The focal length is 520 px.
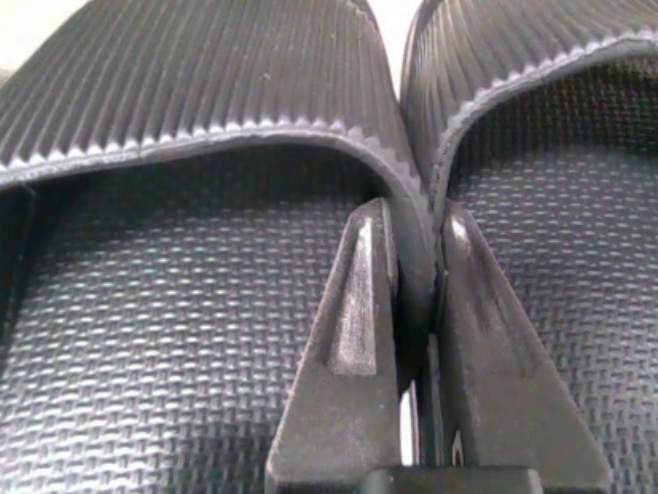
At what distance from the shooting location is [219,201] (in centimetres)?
13.7

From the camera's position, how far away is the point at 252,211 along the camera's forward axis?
0.139 meters

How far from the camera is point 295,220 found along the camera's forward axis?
0.140 metres

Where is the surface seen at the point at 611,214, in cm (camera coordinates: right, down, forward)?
(8.4, -1.0, 14.8)

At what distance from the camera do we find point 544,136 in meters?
0.157

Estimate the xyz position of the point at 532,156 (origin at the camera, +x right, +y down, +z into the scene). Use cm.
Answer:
(6.3, -2.8, 15.5)

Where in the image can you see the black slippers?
(152, 134)

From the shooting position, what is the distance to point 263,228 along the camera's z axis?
138mm

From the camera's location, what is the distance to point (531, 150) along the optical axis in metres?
0.155

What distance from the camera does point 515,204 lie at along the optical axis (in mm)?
147

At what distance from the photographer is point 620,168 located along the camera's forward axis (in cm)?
15.4
